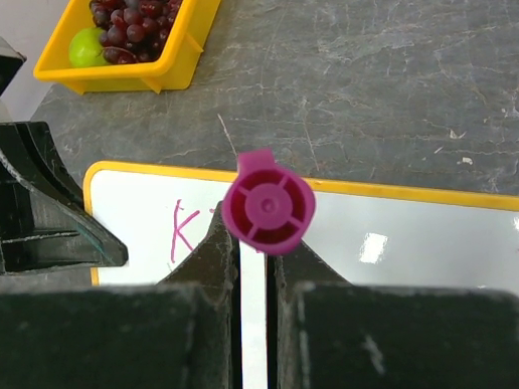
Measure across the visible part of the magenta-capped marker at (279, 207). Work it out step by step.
Actual span ~ 1.7 cm
Edges: (232, 183), (309, 222)
Span in the image = sqrt((309 - 232)**2 + (222 - 183)**2) = 86 px
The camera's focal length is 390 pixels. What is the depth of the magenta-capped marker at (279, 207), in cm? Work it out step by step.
Depth = focal length * actual span / span in the image = 390 * 1.7 / 86 = 7.7 cm
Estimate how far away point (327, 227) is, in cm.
19.4
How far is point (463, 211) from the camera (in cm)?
16.6
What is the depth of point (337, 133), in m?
0.368
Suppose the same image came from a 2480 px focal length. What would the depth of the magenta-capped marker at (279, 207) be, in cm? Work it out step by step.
Depth = focal length * actual span / span in the image = 2480 * 1.7 / 86 = 49.0 cm
